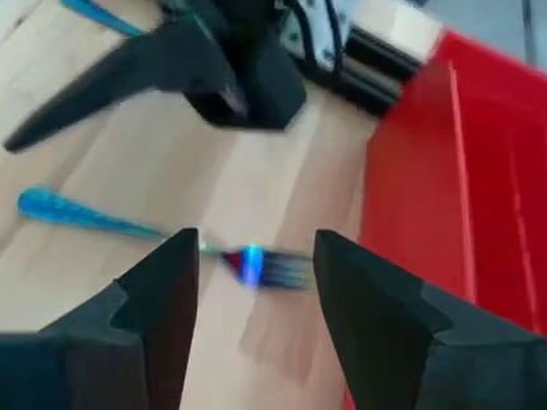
<question>The handle at (44, 205): how far in front of the fingers, along the direction the hand points?
a. 74 mm
b. 115 mm
c. 273 mm
d. 177 mm</question>
<answer>b</answer>
<question>Determine whether the long red bin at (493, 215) is within 600 mm of the end-effector fingertips.
a. Yes
b. No</question>
<answer>a</answer>
<question>how far is the handle at (44, 205) off the gripper centerline, left or right?
a. left: 109 mm
b. right: 109 mm</question>
<answer>a</answer>
